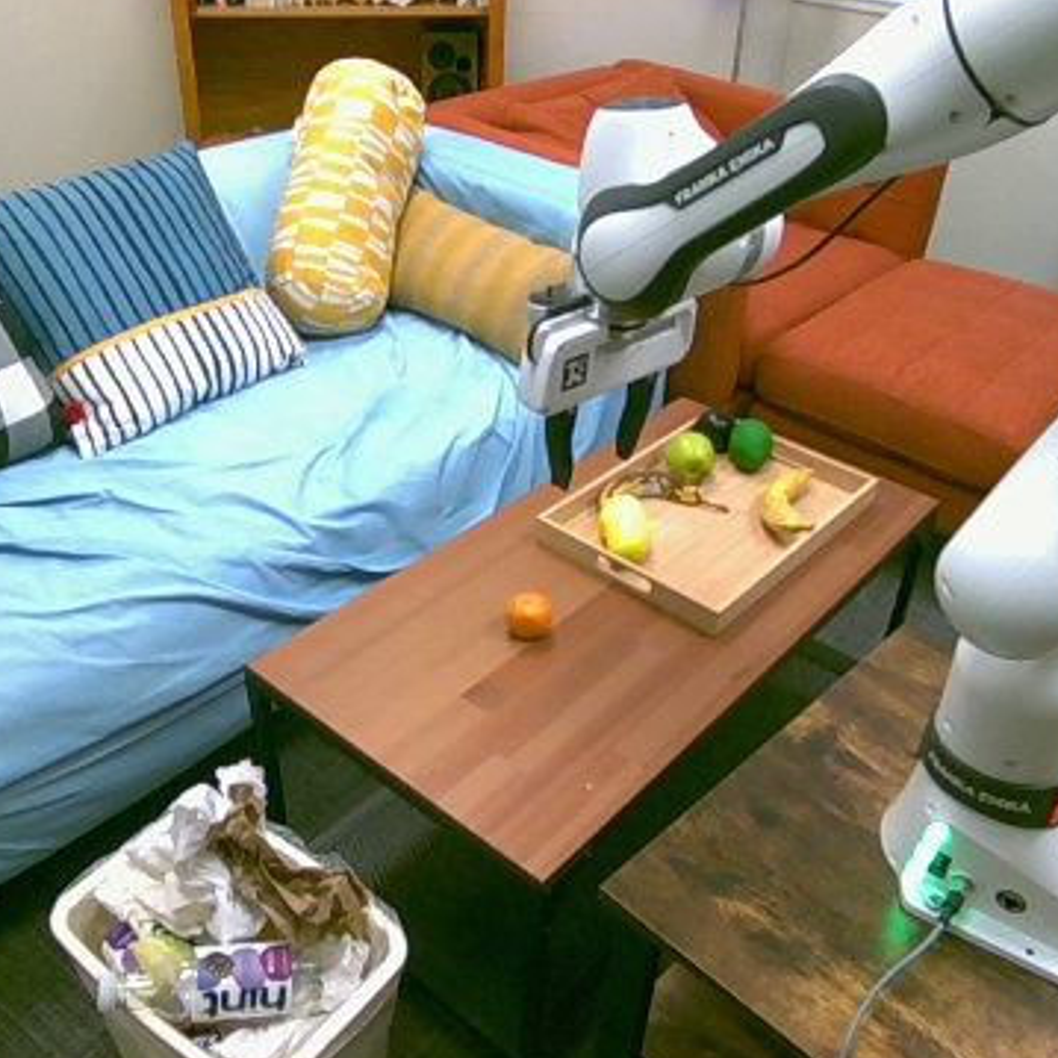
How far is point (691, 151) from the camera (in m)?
0.918
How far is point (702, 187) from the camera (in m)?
0.804
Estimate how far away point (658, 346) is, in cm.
109.3
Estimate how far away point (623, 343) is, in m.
1.058
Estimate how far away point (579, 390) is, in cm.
104.1
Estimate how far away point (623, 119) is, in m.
0.925
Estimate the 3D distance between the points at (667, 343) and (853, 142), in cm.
37.3
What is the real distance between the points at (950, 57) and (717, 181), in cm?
15.9
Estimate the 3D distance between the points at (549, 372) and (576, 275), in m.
0.088
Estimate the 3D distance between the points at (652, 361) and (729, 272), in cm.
19.5
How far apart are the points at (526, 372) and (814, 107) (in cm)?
34.9
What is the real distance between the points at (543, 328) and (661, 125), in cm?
18.6
